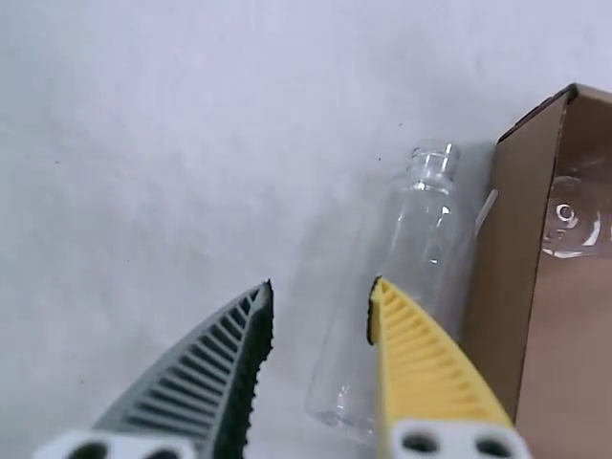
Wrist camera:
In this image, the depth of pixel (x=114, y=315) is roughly 16.5 centimeters.
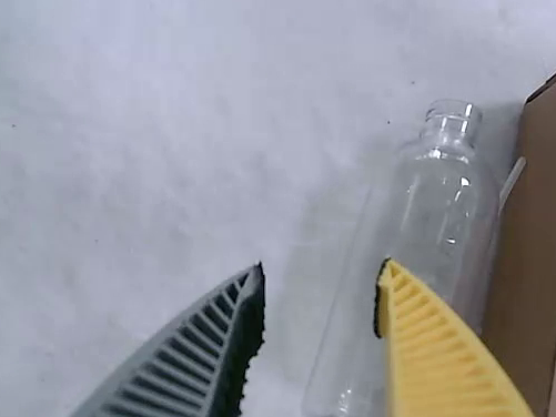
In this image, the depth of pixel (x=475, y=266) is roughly 17.6 centimeters.
